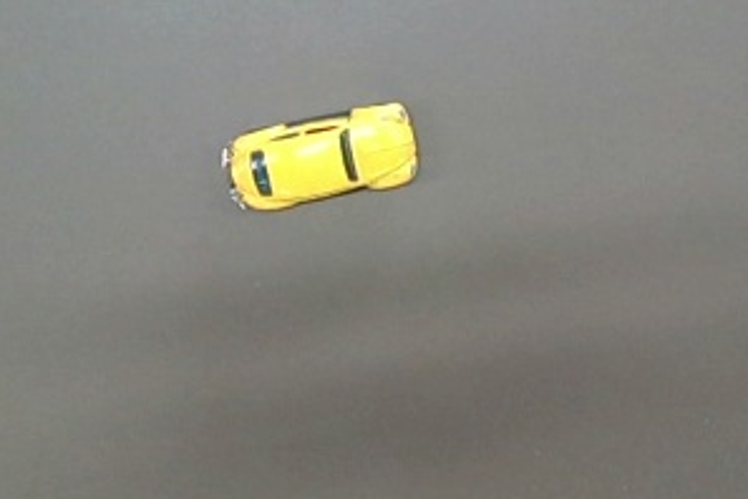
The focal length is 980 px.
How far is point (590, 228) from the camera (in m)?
0.584
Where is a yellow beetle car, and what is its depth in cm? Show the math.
Pixel: (318, 154)
Edge pixels: (227, 178), (417, 139)
Size in the image = √((417 - 227)² + (178 - 139)²) = 194 px
Physical size ≈ 11.0 cm
Distance from the camera = focal length · physical size / size in the image = 980 · 11.0 / 194 = 55.6 cm
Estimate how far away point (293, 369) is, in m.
0.595
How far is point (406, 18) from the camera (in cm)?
56.0
